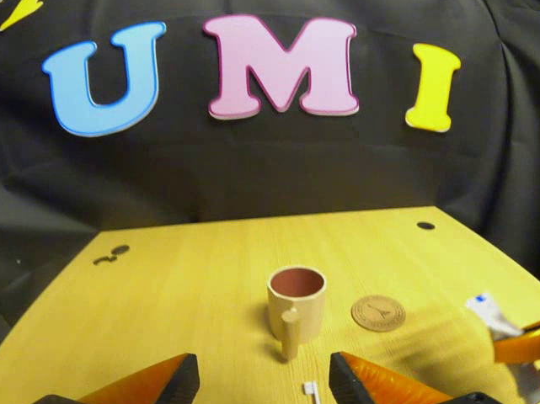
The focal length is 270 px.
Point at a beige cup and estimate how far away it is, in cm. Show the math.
Pixel: (296, 281)
Edge pixels: (268, 312), (323, 312)
Span in the image = 323 − 268 = 55 px
True span ≈ 7.2 cm
Distance = focal length × true span ÷ span in the image = 270 × 7.2 ÷ 55 = 35.3 cm
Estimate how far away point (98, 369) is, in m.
0.30
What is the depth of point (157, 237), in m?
0.68
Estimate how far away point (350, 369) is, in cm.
12.1
